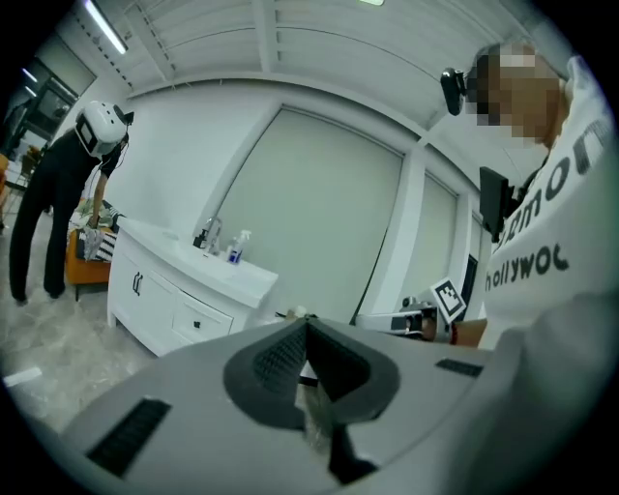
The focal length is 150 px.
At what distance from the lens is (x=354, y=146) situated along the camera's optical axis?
4.548ft

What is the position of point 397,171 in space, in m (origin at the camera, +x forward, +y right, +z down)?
(1.436, 1.050, -0.899)

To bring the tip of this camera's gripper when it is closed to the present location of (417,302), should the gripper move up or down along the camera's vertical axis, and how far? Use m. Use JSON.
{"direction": "down", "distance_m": 0.044}

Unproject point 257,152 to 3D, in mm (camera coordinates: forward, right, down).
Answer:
(1287, -515, -981)

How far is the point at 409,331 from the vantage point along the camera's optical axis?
175mm

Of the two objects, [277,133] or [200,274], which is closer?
[200,274]

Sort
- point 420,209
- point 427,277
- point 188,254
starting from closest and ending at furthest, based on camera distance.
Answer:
point 188,254 → point 420,209 → point 427,277

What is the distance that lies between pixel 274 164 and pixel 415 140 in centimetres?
168.0

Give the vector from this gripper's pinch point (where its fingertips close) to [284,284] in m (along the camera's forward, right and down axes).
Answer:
(1.147, -0.215, 0.271)

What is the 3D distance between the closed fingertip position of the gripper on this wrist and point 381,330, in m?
0.137

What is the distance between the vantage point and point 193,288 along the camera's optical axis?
538mm

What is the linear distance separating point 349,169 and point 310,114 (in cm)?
84.9

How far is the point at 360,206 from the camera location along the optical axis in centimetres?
135.6

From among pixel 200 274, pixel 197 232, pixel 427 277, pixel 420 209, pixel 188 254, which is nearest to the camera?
pixel 200 274

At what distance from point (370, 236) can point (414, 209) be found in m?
0.521

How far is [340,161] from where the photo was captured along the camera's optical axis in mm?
1356

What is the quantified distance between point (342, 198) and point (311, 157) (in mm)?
532

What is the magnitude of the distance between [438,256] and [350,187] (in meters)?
1.335

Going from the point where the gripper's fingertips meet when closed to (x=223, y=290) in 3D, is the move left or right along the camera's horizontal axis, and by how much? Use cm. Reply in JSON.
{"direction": "left", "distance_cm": 34.1}

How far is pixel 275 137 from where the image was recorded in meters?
1.313

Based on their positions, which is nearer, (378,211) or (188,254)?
(188,254)

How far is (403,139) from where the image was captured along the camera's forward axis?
1262 mm

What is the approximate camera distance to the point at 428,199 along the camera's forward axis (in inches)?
56.50

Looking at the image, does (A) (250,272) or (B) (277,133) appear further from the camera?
(B) (277,133)

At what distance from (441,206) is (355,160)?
4.179ft

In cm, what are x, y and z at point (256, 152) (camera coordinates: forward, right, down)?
(128.6, -52.5, -98.1)

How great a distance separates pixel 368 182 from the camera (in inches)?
54.25
